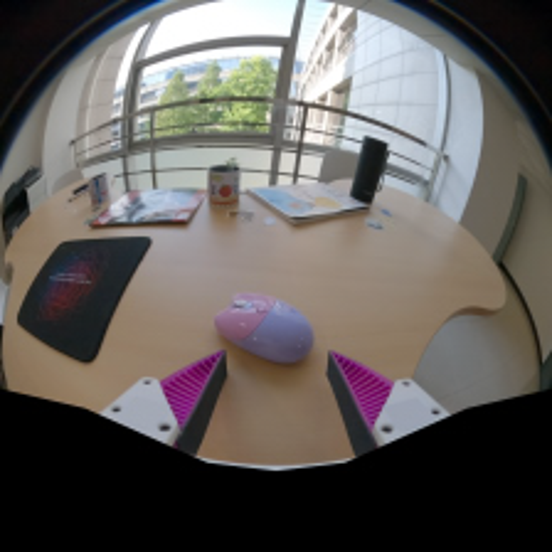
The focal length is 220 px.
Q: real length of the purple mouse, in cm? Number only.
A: 8.6
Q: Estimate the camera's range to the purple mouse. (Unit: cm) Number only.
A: 19.5
